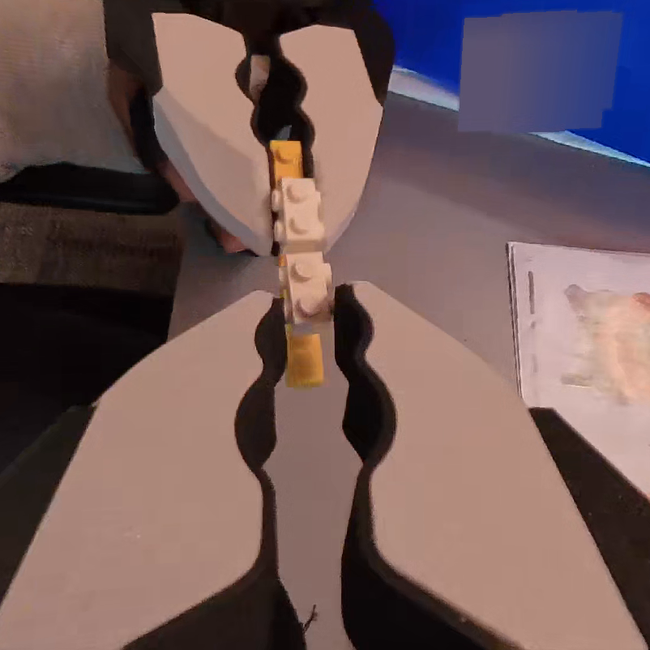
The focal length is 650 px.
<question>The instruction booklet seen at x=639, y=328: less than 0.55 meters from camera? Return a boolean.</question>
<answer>True</answer>
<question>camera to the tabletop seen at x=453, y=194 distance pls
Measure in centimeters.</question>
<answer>It's roughly 33.1 centimeters from the lens.</answer>
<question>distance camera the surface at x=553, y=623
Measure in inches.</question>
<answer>Roughly 2.5 inches.</answer>
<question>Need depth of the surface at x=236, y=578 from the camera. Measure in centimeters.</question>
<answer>Looks like 6.9 centimeters.</answer>
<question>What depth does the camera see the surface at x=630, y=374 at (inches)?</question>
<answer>Approximately 12.2 inches.</answer>
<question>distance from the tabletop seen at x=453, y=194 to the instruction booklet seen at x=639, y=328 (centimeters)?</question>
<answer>Roughly 11.2 centimeters in a straight line.</answer>
